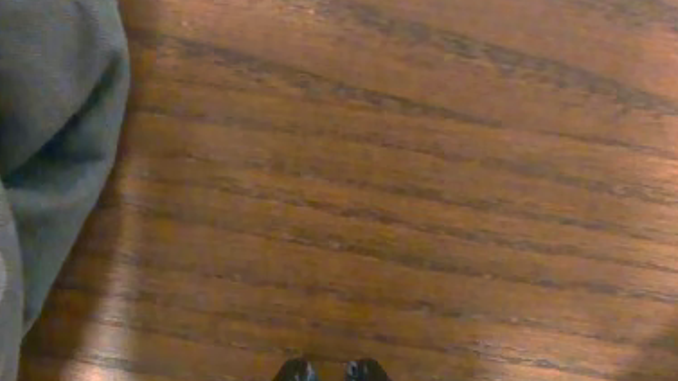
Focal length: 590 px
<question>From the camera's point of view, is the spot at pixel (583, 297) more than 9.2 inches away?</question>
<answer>No.</answer>
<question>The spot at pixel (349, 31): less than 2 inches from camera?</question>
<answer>No.</answer>
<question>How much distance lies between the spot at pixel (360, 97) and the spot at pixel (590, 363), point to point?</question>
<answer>About 2.3 inches.</answer>
